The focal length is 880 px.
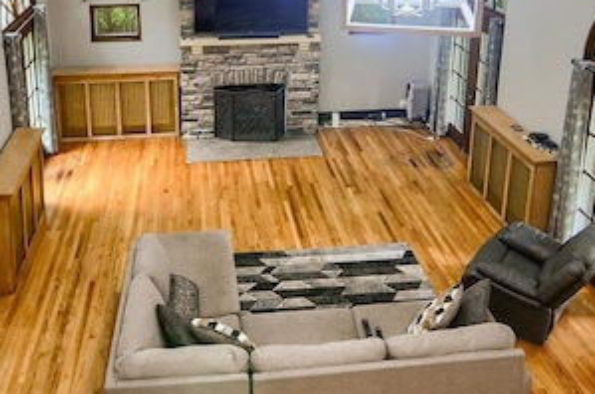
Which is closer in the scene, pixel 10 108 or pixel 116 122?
pixel 10 108

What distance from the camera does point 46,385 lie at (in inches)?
250

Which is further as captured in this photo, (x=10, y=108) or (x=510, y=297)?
(x=10, y=108)

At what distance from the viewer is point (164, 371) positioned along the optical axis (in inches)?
199

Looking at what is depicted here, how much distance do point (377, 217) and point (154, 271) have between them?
352 centimetres

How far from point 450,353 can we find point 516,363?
41cm

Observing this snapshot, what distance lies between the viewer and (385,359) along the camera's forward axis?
17.2 feet

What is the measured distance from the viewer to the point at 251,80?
1188 cm

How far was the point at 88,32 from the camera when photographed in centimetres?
1165

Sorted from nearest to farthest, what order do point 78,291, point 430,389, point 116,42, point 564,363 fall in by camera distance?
point 430,389 → point 564,363 → point 78,291 → point 116,42

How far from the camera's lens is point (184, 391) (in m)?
5.05

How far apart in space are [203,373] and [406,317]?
5.90ft

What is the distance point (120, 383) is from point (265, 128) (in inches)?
280

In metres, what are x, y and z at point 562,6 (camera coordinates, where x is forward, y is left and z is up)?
(8.11, -2.46, 1.77)

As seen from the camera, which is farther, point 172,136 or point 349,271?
point 172,136

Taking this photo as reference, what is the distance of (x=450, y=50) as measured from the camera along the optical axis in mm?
11618

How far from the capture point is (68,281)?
793 cm

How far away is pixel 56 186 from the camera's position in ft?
33.7

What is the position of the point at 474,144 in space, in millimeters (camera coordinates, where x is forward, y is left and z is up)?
(9967, -2019, 603)

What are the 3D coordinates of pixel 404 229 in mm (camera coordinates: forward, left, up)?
(8959, -1098, -335)

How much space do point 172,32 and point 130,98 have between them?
1007 millimetres

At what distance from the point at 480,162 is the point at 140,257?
4.72m

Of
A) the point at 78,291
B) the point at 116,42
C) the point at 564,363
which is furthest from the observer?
the point at 116,42
